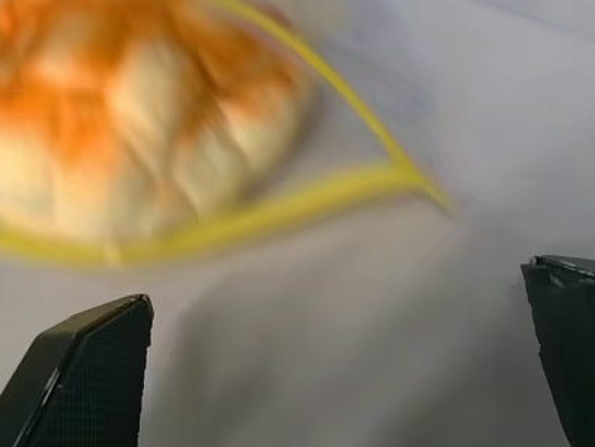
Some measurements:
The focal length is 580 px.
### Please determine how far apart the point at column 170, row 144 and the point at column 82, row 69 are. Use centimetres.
Around 2.5 cm

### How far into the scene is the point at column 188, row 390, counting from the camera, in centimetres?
Around 11.0 cm

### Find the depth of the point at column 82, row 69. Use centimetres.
Around 12.6 cm

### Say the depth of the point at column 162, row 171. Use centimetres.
Around 12.7 cm

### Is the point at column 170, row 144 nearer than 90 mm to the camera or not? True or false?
False

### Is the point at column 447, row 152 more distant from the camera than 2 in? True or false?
True

